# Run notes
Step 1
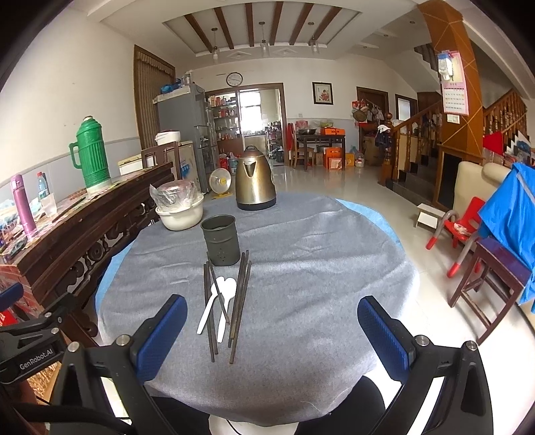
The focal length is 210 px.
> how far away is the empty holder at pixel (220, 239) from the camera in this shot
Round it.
15 inches.
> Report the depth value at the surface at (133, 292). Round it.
14 inches.
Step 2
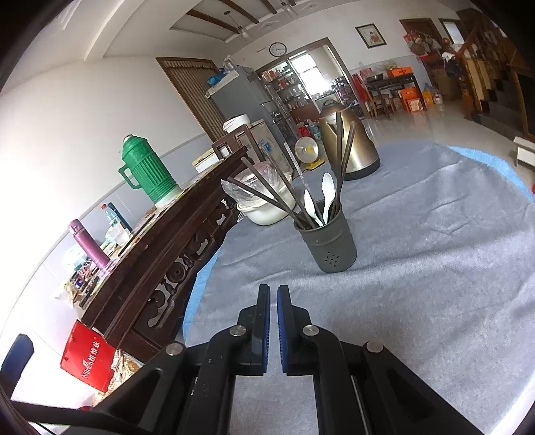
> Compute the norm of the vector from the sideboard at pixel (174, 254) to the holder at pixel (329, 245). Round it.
16 inches.
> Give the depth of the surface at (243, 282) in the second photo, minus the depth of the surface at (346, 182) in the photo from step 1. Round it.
-82 inches.
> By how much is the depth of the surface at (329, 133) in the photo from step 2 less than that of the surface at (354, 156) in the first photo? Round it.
117 inches.
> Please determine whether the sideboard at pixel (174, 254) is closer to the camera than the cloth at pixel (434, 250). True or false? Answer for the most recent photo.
False.
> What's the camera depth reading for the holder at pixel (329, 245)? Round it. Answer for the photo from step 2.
11 inches.
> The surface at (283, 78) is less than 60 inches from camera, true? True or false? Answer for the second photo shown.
False.
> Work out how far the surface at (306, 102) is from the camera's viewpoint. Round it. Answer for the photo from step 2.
146 inches.
